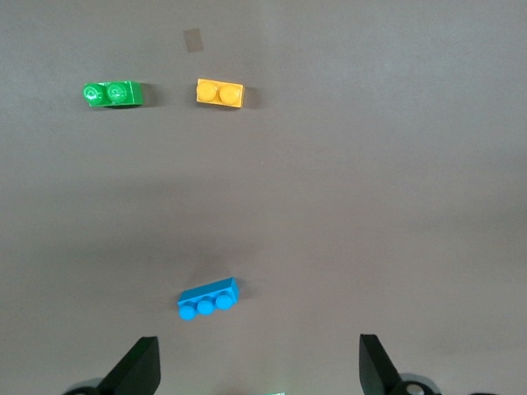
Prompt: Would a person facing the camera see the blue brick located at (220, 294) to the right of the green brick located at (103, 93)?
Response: No

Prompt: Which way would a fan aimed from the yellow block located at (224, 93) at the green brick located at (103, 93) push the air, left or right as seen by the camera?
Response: Left

